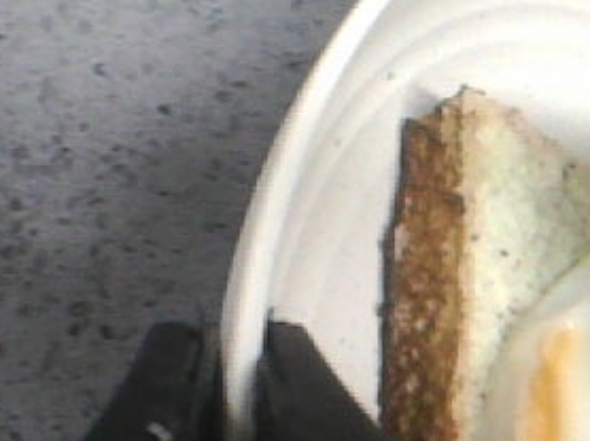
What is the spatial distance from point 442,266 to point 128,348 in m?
0.054

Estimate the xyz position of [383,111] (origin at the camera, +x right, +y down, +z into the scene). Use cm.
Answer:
(1.4, -1.7, 16.7)

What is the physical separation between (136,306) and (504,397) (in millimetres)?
61

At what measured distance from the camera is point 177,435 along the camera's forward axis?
9.4 cm

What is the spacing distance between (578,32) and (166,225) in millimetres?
82

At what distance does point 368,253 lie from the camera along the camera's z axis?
16.3 centimetres

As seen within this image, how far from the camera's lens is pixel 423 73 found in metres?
0.172

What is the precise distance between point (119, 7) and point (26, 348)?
0.061m

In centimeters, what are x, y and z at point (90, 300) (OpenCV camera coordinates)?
(-3.4, 1.3, 17.1)

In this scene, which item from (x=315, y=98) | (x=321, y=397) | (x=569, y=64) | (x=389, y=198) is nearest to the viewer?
(x=321, y=397)

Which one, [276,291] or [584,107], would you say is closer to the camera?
[276,291]

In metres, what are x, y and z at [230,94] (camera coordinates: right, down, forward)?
(-0.012, -0.023, 0.187)

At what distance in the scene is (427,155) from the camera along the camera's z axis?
16.4cm

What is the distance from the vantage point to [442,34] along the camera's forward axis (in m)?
0.173

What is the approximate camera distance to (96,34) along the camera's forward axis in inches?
6.97

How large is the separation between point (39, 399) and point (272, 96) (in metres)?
0.068

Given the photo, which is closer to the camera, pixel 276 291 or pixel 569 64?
pixel 276 291

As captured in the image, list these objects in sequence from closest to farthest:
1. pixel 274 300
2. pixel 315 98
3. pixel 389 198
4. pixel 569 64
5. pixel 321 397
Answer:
pixel 321 397, pixel 315 98, pixel 274 300, pixel 389 198, pixel 569 64

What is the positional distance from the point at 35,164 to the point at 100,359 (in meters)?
0.034

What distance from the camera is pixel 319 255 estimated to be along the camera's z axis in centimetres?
15.6

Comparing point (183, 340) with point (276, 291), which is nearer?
point (183, 340)

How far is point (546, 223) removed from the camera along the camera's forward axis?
0.166 metres

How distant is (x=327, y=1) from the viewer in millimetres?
200
